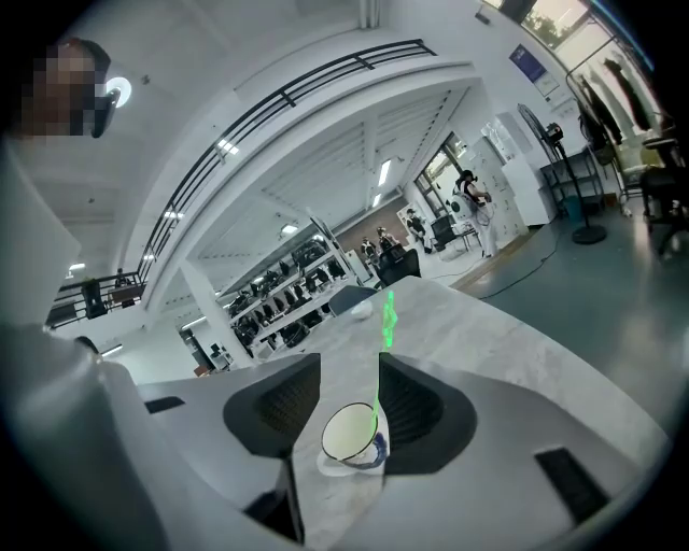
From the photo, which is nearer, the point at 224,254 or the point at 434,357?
the point at 434,357

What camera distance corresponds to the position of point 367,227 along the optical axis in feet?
16.211

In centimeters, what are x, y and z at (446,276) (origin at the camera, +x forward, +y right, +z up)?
(276.2, 186.2, -2.0)

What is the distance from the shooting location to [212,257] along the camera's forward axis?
303.6cm

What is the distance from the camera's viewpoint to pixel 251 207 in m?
2.438

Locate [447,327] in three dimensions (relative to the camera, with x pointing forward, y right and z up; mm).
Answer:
(343, 241, -126)

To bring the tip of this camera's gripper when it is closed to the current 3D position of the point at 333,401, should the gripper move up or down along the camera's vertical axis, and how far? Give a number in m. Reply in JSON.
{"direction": "down", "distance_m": 0.245}

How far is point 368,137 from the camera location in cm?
217.9

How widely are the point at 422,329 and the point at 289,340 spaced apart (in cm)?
215.6

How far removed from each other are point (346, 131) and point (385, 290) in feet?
8.196

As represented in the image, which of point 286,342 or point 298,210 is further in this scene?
point 298,210

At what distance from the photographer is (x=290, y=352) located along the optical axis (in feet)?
6.798

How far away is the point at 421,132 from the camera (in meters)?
2.859

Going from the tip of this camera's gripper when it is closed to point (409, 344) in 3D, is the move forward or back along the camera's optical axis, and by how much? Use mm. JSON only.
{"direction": "forward", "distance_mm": 267}

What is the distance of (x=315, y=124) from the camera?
56.90 inches

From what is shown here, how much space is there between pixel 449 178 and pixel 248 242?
18.322ft

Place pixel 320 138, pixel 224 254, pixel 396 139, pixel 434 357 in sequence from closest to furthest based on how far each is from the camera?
pixel 434 357
pixel 320 138
pixel 396 139
pixel 224 254

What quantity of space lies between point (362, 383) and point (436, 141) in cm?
509.0

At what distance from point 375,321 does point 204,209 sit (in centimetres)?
258.9

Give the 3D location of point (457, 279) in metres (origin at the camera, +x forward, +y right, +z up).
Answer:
(2.355, 1.800, -0.070)

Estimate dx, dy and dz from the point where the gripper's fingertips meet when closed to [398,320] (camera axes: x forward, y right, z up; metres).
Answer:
(0.412, 0.182, -0.098)

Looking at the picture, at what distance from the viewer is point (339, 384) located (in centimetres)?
37.4

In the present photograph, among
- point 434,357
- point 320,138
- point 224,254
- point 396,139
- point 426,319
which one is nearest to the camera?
point 434,357

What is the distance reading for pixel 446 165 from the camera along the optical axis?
11.503 ft

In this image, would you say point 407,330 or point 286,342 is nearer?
point 407,330

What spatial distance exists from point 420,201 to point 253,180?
15.660 feet

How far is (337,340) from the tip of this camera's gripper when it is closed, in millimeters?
579
